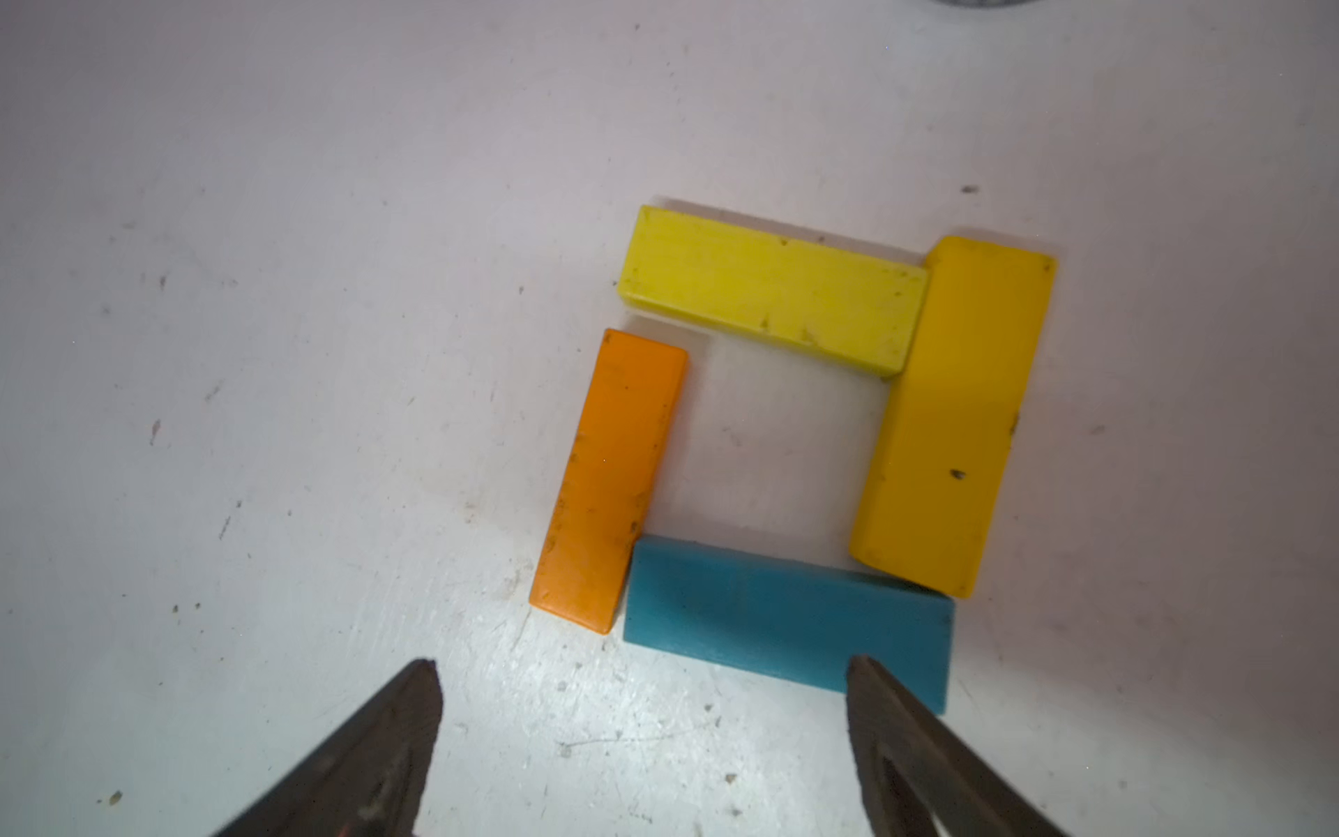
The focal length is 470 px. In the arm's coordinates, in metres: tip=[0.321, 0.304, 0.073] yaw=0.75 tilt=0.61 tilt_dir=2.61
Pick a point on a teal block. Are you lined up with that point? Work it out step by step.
Teal block: at (746, 612)
Where the gripper would land, going straight down: (687, 617)
Error right in the picture ≈ 0.018 m
Error up in the picture ≈ 0.003 m
Picture right, in the arm's axes = (cos(yaw), sin(yaw)) = (cos(0.75), sin(0.75)) = (0.732, 0.682)
Picture up, in the arm's axes = (-sin(yaw), cos(yaw)) = (-0.682, 0.732)
Move = error right × picture right + error up × picture up = 0.018 × (0.732, 0.682) + 0.003 × (-0.682, 0.732) = (0.011, 0.014) m
New position = tip + move = (0.321, 0.304) + (0.011, 0.014) = (0.332, 0.318) m
Length of the move = √(0.011² + 0.014²) = 0.018 m
Lined up (within 0.02 m)? 0.018 < 0.02, so yes
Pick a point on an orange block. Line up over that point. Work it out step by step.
Orange block: at (639, 367)
Where the gripper would land, going straight down: (687, 617)
Error right in the picture ≈ -0.015 m
Error up in the picture ≈ 0.072 m
Picture right, in the arm's axes = (cos(yaw), sin(yaw)) = (cos(0.75), sin(0.75)) = (0.732, 0.682)
Picture up, in the arm's axes = (-sin(yaw), cos(yaw)) = (-0.682, 0.732)
Move = error right × picture right + error up × picture up = -0.015 × (0.732, 0.682) + 0.072 × (-0.682, 0.732) = (-0.060, 0.042) m
New position = tip + move = (0.321, 0.304) + (-0.060, 0.042) = (0.261, 0.346) m
Length of the move = √((-0.060)² + 0.042²) = 0.073 m
Lined up before the move (within 0.02 m)? 0.073 ≥ 0.02, so no
